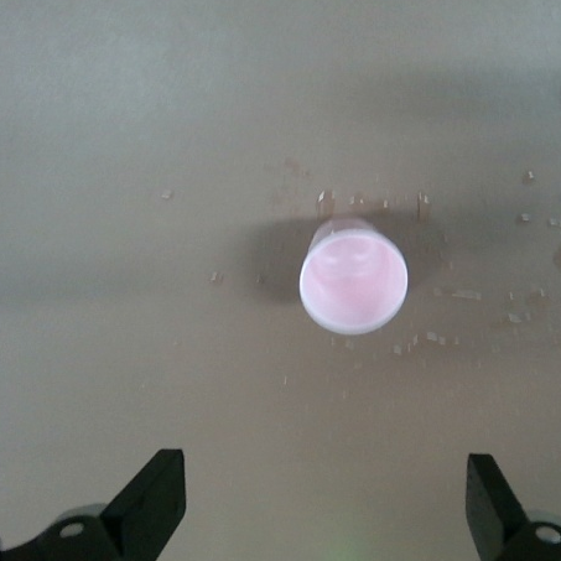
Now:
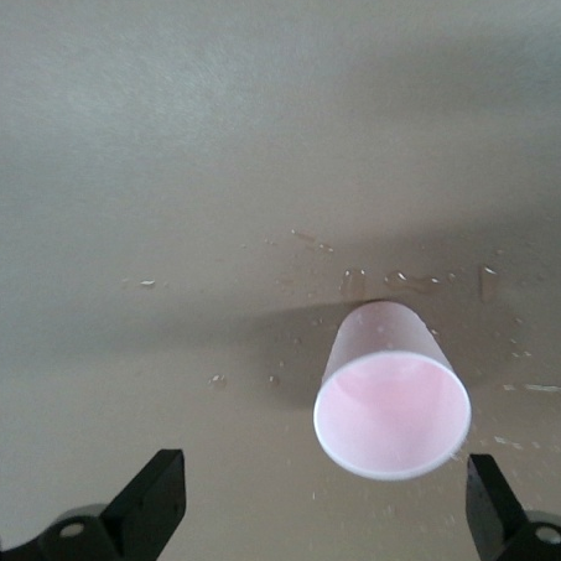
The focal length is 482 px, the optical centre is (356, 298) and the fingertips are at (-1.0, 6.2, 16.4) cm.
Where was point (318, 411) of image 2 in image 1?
[303, 275]
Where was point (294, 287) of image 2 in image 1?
[281, 204]
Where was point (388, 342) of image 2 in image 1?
[353, 227]
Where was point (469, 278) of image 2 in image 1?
[411, 204]
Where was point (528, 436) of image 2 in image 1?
[451, 333]
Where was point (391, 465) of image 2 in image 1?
[352, 321]
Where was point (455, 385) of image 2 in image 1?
[399, 264]
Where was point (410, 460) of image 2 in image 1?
[364, 319]
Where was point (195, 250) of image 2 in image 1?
[205, 172]
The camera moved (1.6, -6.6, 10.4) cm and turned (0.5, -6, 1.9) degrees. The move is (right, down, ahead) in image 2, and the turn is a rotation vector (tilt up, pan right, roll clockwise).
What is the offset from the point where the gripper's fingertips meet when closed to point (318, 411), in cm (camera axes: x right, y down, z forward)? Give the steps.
In image 1: (303, 275)
Lens distortion: small
Corrected for the turn = (303, 275) rotated by (-0.5, 6, -1.9) degrees = (353, 280)
Disparity in y = 280 - 411 = -131 px
Pixels from centre = 280 - 298 = -18 px
Depth = (focal length · move down - pixels from centre · move ahead) / disparity = (482 · (-6.6) - (-18) · 10.4) / (-131) = (-3181.2 - (-187.2)) / (-131) = -2994 / (-131) = 22.9 cm
Right of the camera = (x - centre x) · depth / focal length = (318 - 356) · 22.9 / 482 = -1.8 cm
Down from the camera = (y - centre y) · depth / focal length = (411 - 298) · 22.9 / 482 = 5.4 cm
From the fingertips = (right, down, depth) - fingertips = (-1.8, 5.4, 22.9) - (-1.0, 6.2, 16.4) = (-0.8, -0.8, 6.5) cm
If I closed now, would that point be between the fingertips? no
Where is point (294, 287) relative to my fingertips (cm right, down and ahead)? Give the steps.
In image 1: (281, 204)
Lens distortion: small
Corrected for the turn = (281, 204) rotated by (-0.5, 6, -1.9) degrees = (329, 211)
Disparity in y = 211 - 287 = -76 px
Pixels from centre = 211 - 298 = -87 px
Depth = (focal length · move down - pixels from centre · move ahead) / disparity = (482 · (-6.6) - (-87) · 10.4) / (-76) = (-3181.2 - (-904.8)) / (-76) = -2276.4 / (-76) = 30.0 cm
Right of the camera = (x - centre x) · depth / focal length = (294 - 356) · 30.0 / 482 = -3.9 cm
Down from the camera = (y - centre y) · depth / focal length = (287 - 298) · 30.0 / 482 = -0.7 cm
From the fingertips = (right, down, depth) - fingertips = (-3.9, -0.7, 30.0) - (-1.0, 6.2, 16.4) = (-2.9, -6.9, 13.6) cm
If I closed now, would that point be between the fingertips? no
